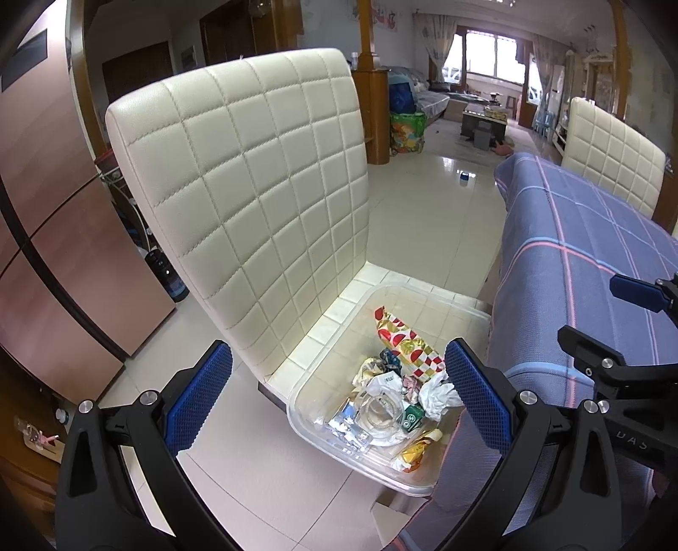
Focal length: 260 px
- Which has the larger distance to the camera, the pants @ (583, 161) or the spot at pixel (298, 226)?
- pants not visible
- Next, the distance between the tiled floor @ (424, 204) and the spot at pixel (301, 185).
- 150.7 centimetres
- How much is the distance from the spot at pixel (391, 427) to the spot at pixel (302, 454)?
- 56.2 centimetres
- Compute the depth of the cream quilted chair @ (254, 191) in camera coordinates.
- 30.3 centimetres
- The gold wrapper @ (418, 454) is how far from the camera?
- 30.5 centimetres
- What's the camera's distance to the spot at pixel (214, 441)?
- 73.6 centimetres
